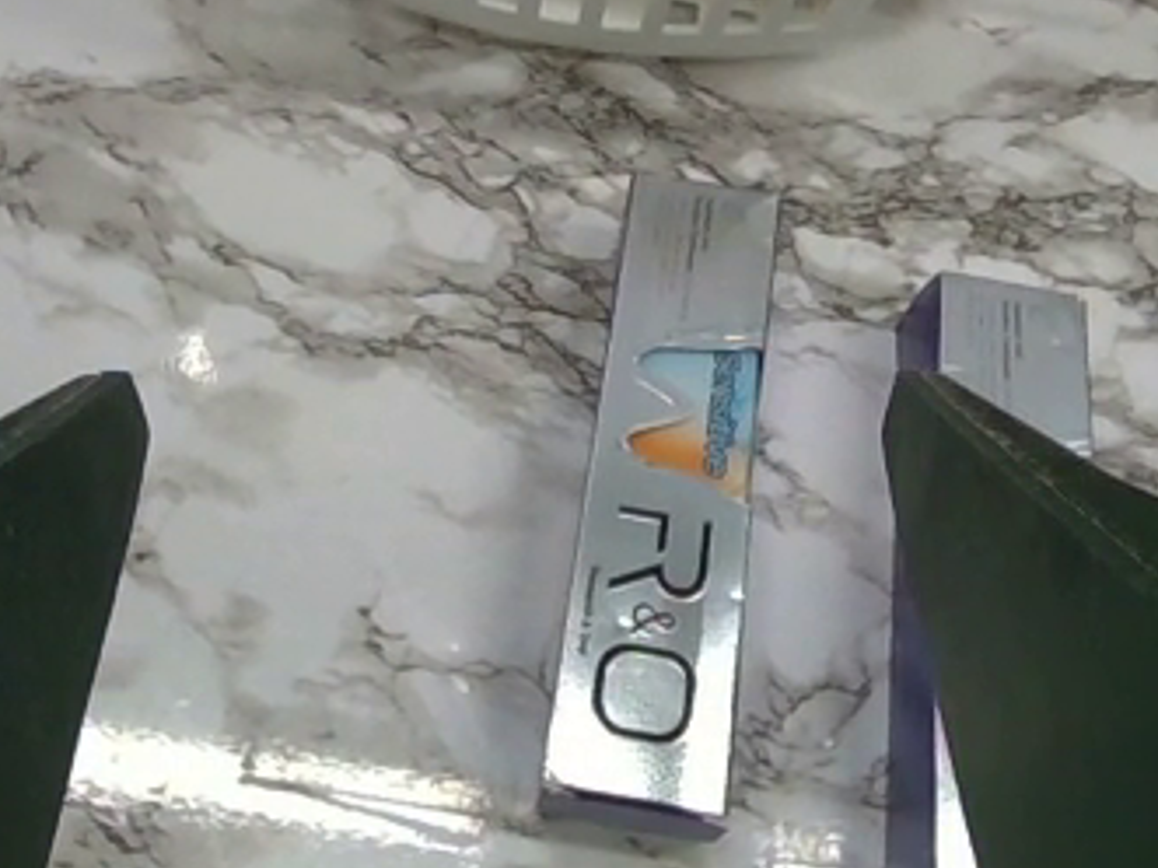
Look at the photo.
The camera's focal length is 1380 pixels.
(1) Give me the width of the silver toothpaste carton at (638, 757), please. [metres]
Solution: About 0.046 metres
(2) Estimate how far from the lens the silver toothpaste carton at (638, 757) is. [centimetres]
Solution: About 34.0 centimetres
